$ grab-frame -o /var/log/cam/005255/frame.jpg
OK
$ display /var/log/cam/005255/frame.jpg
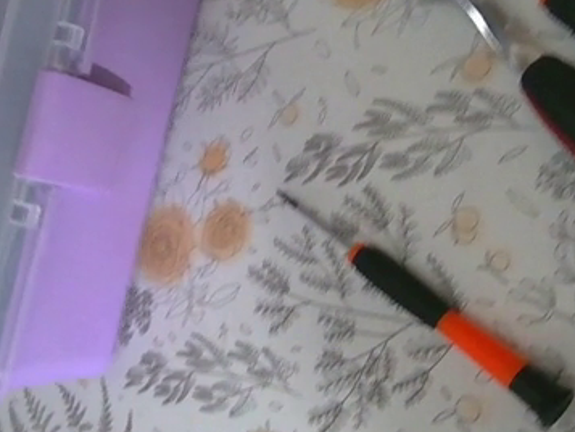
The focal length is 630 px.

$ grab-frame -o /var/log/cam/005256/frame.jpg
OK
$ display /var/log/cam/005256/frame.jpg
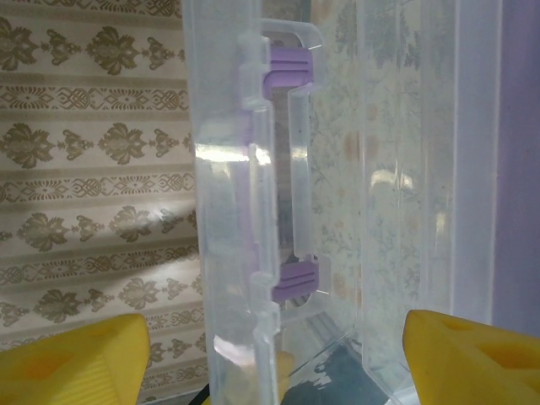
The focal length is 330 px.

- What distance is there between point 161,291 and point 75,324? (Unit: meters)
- 0.159 metres
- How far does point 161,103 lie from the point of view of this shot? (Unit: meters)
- 0.541 metres
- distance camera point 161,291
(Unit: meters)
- 0.634 metres
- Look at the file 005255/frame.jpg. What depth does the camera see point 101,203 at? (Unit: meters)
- 0.308 metres
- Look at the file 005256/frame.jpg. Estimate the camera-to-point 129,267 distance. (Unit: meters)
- 0.600 metres
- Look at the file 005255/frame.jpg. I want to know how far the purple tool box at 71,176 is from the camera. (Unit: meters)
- 0.282 metres
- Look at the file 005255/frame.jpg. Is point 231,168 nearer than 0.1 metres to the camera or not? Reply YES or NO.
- NO
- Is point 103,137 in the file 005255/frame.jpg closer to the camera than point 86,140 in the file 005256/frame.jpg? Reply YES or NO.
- YES
